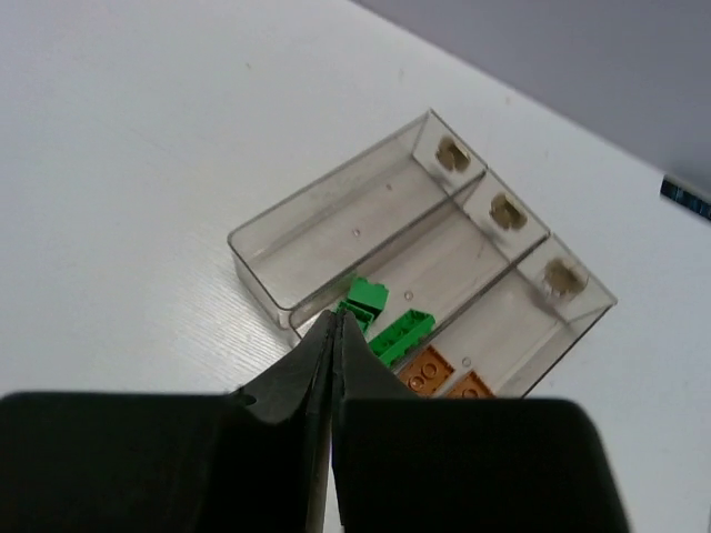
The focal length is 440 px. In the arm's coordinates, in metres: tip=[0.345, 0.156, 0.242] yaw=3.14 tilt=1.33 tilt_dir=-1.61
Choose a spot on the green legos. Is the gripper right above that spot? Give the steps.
Green legos: pixel (389, 329)
Going straight down, the gripper lands at: (301, 410)
Offset right in the image ≈ 0.070 m
Offset up in the image ≈ 0.067 m
Image right, in the arm's axes = (cos(yaw), sin(yaw)) = (cos(3.14), sin(3.14)) = (-1.000, 0.002)
Image up, in the arm's axes = (-sin(yaw), cos(yaw)) = (-0.002, -1.000)
Move = offset right × image right + offset up × image up = 0.070 × (-1.000, 0.002) + 0.067 × (-0.002, -1.000) = (-0.070, -0.067) m
New position = tip + move = (0.345, 0.156) + (-0.070, -0.067) = (0.275, 0.089) m
Distance to move = √((-0.070)² + (-0.067)²) = 0.097 m
Lined up (within 0.02 m)? 0.097 ≥ 0.02, so no
